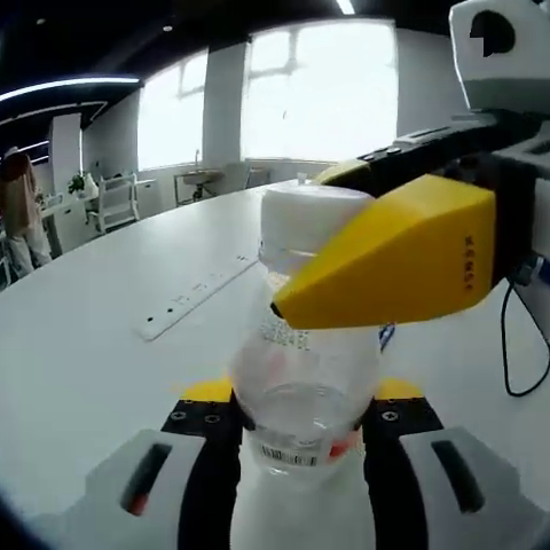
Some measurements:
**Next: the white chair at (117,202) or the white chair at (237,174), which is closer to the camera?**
It looks like the white chair at (237,174) is nearer.

